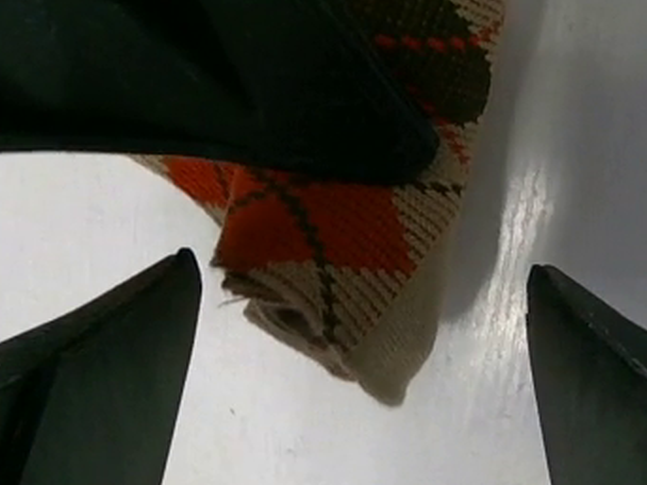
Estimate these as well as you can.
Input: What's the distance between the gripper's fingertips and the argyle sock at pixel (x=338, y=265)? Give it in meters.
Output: About 0.013 meters
